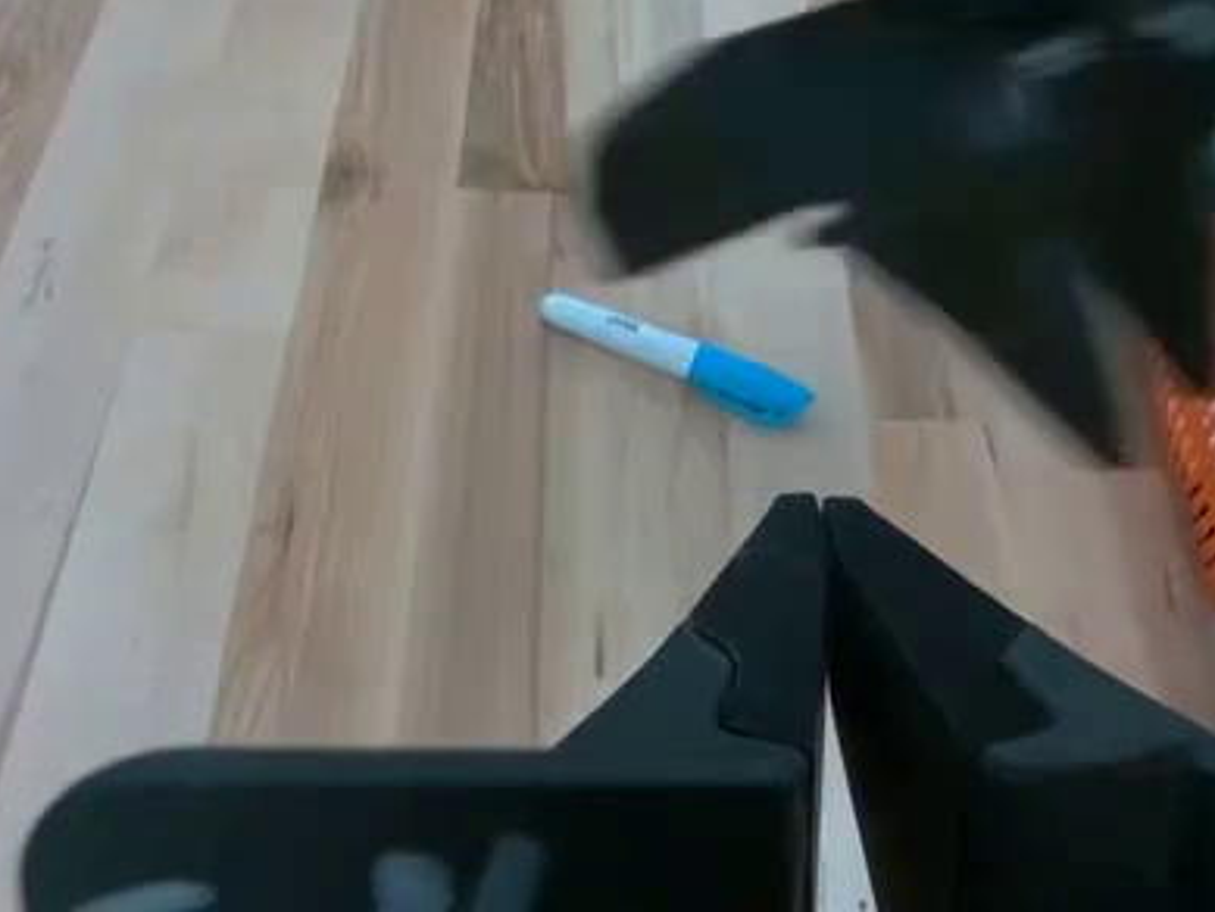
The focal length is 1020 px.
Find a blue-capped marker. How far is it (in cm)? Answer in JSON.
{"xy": [741, 385], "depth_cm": 30.3}
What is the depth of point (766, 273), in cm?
33.7
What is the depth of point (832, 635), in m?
0.09
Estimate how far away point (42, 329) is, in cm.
28.9
